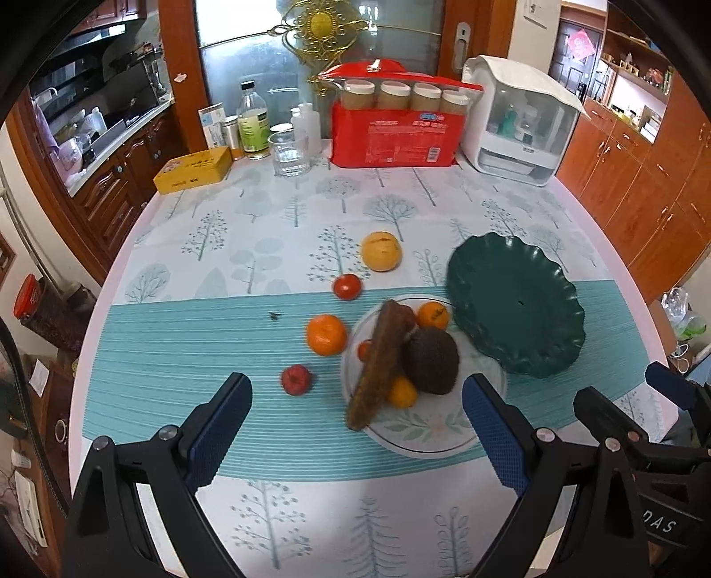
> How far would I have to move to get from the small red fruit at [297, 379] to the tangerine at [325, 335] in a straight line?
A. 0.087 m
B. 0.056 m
B
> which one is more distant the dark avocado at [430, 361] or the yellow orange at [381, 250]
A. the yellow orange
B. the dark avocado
A
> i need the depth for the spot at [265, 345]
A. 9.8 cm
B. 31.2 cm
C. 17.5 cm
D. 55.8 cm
B
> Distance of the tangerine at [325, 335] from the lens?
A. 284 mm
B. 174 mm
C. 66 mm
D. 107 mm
A
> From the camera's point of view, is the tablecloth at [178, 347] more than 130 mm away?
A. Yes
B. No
A
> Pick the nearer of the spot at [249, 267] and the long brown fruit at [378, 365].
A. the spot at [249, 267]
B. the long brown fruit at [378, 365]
B
